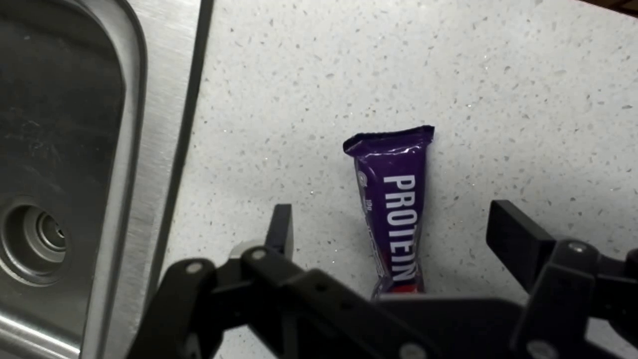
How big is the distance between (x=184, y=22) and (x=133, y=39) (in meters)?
0.04

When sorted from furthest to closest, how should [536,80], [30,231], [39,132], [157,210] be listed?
[30,231] → [39,132] → [157,210] → [536,80]

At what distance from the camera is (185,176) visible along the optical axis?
0.24 metres

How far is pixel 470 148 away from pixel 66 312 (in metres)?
0.49

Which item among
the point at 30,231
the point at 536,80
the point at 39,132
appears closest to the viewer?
the point at 536,80

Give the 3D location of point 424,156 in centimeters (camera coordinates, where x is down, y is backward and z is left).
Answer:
(-1.0, -19.8, -5.5)

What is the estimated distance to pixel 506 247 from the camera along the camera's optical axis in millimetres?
148

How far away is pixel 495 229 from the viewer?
6.19 inches

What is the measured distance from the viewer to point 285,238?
130mm

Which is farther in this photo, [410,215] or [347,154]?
[347,154]

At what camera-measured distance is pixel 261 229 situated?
23.8 cm

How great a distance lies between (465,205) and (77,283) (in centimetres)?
45.4

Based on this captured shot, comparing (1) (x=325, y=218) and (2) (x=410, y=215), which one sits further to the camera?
(1) (x=325, y=218)

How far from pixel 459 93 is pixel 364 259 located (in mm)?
114

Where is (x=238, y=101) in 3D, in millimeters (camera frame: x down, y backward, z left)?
(-45, -220, 51)

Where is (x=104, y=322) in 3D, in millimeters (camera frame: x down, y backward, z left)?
(111, -273, 163)

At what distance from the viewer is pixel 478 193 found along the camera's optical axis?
21.1cm

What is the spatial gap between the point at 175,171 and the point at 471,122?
0.18m

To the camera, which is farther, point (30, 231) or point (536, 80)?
point (30, 231)

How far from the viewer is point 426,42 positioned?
197mm

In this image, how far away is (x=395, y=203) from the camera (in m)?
0.19

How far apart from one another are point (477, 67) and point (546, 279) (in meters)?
0.14

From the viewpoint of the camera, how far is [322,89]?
21.1 cm
